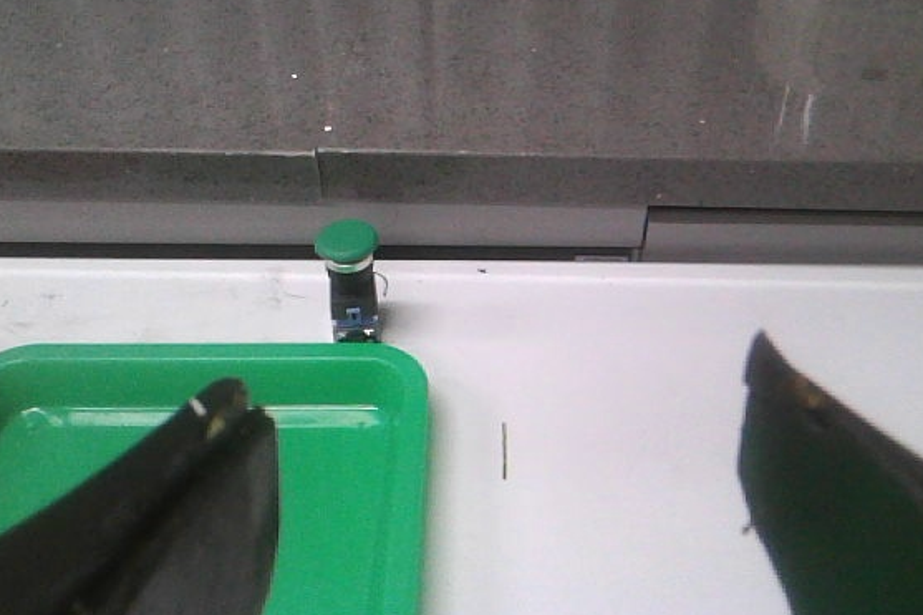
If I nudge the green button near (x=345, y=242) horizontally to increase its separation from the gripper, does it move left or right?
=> left
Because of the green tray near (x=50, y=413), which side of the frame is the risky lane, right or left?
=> left
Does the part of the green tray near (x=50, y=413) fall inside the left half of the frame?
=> yes
